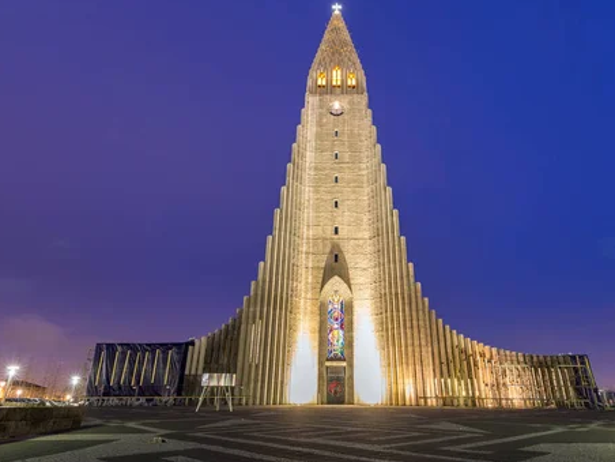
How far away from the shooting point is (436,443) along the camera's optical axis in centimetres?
663

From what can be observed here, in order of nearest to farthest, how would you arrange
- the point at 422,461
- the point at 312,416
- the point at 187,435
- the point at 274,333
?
1. the point at 422,461
2. the point at 187,435
3. the point at 312,416
4. the point at 274,333

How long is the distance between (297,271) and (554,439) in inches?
1102

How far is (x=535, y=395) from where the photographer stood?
31.6 meters

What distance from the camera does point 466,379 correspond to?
29.9 m

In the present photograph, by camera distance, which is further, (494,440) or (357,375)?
(357,375)

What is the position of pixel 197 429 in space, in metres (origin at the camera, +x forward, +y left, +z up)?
(9.65, 2.85, -5.25)

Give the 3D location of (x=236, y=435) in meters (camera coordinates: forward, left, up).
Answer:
(8.24, 1.59, -4.64)

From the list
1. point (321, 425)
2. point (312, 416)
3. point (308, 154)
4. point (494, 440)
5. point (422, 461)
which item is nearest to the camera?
point (422, 461)

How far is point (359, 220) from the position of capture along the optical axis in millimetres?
36614

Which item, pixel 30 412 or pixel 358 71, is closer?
pixel 30 412

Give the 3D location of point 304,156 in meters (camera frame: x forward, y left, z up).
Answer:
(38.97, 0.18, 7.84)

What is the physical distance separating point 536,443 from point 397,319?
25.2m

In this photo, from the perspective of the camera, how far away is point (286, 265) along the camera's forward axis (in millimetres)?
33525

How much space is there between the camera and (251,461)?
508cm

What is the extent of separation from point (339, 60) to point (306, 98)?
7.26 m

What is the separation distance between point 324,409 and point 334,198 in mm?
20975

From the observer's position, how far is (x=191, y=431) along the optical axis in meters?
9.30

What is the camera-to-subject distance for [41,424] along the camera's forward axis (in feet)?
30.2

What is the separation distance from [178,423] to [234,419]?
2486 mm

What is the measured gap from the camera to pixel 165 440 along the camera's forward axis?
23.5ft

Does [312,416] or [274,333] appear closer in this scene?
[312,416]

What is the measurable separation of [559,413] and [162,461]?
22.7 metres
